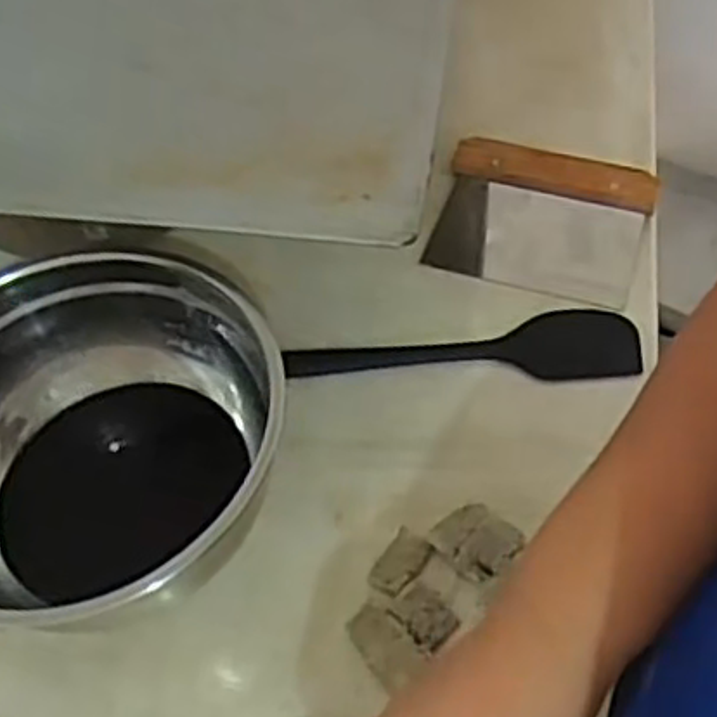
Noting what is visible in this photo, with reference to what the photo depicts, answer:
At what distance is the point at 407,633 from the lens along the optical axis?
0.588 metres

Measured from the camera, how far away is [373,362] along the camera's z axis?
69.5 centimetres

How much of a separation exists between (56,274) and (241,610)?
22.1 cm

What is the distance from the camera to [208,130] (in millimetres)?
608

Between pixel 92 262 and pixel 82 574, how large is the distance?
0.686 feet

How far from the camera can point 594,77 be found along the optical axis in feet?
2.854

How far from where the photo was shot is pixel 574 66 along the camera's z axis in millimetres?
866

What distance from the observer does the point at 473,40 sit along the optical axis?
873mm

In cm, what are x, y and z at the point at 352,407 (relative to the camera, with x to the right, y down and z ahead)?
(-0.2, 3.0, 68.5)

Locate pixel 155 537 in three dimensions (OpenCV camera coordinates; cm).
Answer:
(-12.7, 11.4, 71.1)

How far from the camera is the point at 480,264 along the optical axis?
0.726 m

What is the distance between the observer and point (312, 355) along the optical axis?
2.282 feet

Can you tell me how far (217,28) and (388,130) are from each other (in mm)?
128

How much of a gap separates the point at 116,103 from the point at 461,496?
1.014ft

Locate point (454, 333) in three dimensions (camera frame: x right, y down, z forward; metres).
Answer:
(0.066, -0.018, 0.701)

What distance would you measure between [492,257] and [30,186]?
0.299 m

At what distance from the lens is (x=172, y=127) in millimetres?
616

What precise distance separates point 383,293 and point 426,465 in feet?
0.427
